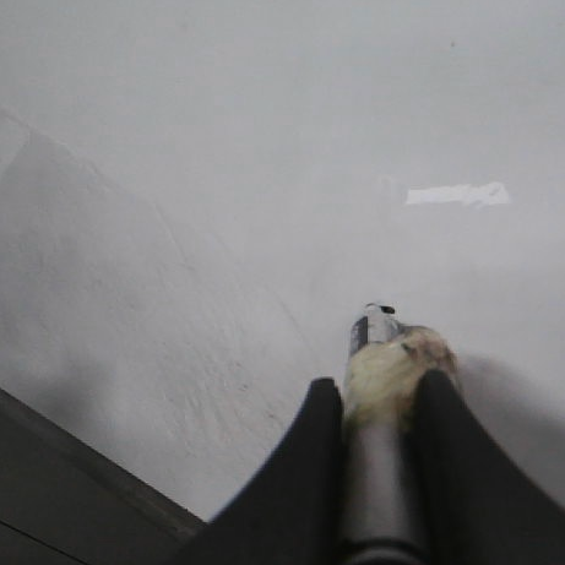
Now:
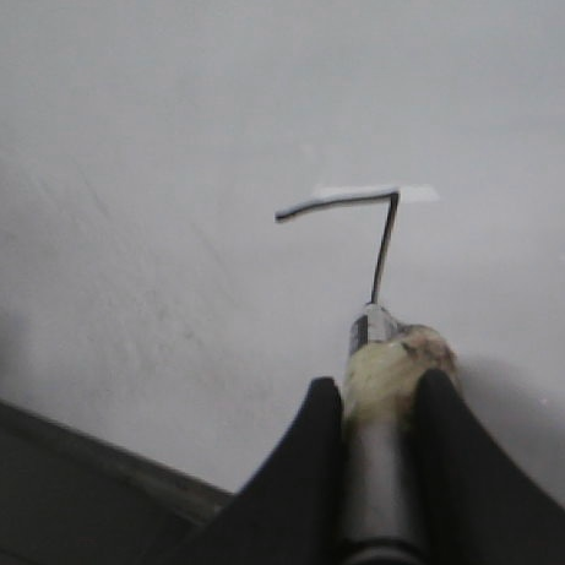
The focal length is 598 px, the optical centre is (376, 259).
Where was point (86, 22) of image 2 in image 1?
[182, 87]
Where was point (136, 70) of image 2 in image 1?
[232, 140]
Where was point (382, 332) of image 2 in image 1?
moved
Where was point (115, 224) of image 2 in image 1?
[202, 290]
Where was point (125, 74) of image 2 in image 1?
[220, 142]
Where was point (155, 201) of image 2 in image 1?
[244, 274]
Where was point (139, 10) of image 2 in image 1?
[237, 80]
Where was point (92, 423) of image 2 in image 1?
[168, 481]
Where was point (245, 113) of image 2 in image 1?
[346, 197]
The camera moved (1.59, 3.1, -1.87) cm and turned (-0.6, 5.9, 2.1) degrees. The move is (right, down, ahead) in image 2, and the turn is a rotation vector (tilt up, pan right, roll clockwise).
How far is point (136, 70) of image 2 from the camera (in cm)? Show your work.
In image 1: (232, 140)
Lens distortion: small
With the camera's turn undone = (232, 140) rotated by (0.6, -5.9, -2.1) degrees = (160, 136)
Disparity in y = 136 - 70 = 66 px
Pixels from centre = 136 - 259 = -123 px
Depth = (focal length × move down - pixels from centre × move ahead) / disparity = (598 × 3.1 - (-123) × (-1.87)) / 66 = (1853.8 - 230.01) / 66 = 1623.79 / 66 = 24.6 cm
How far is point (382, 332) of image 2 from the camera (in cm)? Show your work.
In image 1: it moved, so can't triangulate
Depth by eye ≈ 13.6 cm
